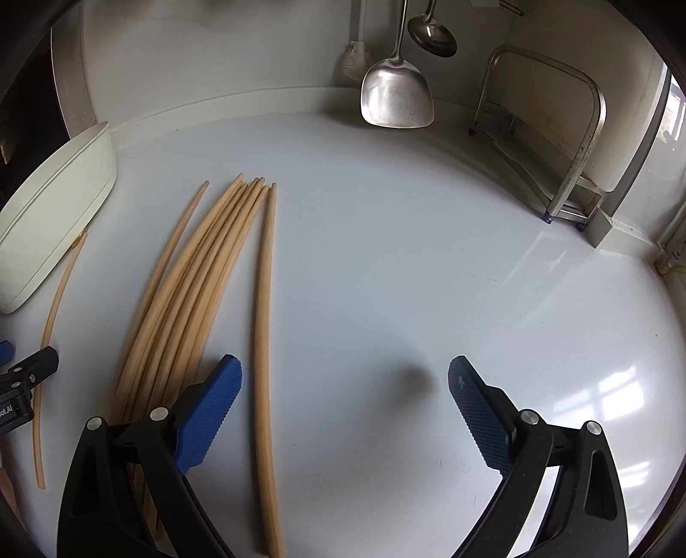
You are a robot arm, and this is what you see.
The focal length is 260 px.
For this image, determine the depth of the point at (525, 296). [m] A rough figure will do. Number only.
0.15
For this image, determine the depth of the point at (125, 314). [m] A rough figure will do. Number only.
0.12
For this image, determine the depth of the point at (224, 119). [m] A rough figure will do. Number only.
0.31
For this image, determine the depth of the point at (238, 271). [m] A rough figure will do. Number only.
0.15
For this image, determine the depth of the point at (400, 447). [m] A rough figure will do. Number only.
0.10
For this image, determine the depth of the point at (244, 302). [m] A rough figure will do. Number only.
0.14
